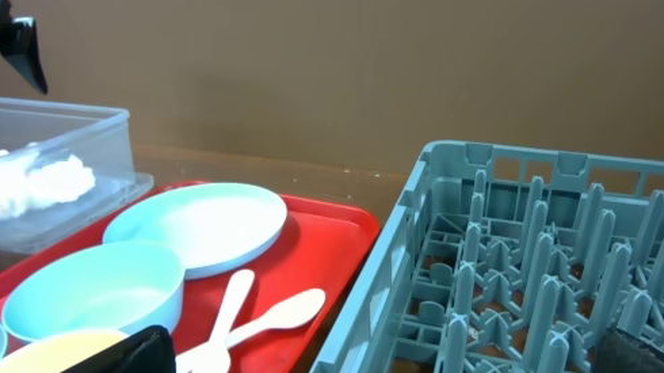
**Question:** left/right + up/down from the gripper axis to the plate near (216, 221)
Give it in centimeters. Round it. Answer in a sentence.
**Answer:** The in-plane displacement from the gripper axis to the plate near (216, 221) amounts to 19 centimeters to the left and 17 centimeters down.

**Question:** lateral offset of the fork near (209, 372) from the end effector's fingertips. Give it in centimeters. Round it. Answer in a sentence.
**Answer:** To be in line with the fork near (209, 372), the fingertips should slide 12 centimeters to the left.

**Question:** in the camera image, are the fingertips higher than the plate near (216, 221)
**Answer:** No.

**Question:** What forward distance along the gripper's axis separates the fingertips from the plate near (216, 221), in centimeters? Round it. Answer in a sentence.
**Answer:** The axial distance from the jaws to the plate near (216, 221) is 37 centimeters.

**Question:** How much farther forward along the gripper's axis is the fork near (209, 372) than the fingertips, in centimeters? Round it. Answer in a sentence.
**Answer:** The forward offset of the fork near (209, 372) from the gripper's fingertips along the gripper's pointing direction is 14 centimeters.

